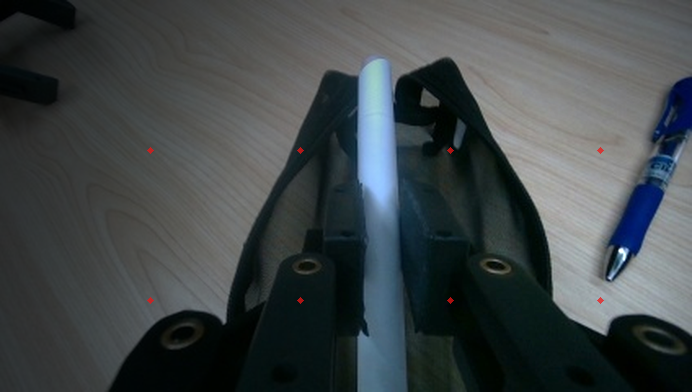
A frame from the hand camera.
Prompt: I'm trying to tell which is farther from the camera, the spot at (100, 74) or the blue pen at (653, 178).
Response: The spot at (100, 74).

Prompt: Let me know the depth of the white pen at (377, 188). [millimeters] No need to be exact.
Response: 107 mm.

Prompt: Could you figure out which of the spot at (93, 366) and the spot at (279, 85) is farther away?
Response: The spot at (279, 85).

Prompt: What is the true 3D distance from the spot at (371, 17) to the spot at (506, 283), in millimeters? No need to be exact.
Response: 259 mm.

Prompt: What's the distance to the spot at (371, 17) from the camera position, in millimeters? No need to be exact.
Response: 274 mm.

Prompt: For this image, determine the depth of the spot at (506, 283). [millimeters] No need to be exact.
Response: 66 mm.

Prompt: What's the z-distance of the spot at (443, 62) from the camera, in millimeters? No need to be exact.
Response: 159 mm.

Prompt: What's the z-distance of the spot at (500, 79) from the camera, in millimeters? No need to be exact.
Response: 229 mm.

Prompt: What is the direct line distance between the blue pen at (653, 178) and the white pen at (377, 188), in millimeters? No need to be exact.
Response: 157 mm.

